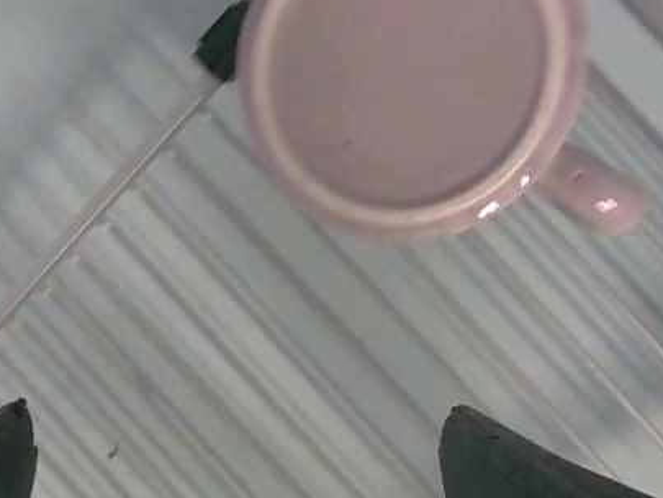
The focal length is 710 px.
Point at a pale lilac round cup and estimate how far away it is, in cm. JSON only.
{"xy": [413, 58], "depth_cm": 20.8}
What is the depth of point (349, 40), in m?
0.211
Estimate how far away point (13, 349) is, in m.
0.415
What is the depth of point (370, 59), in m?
0.211
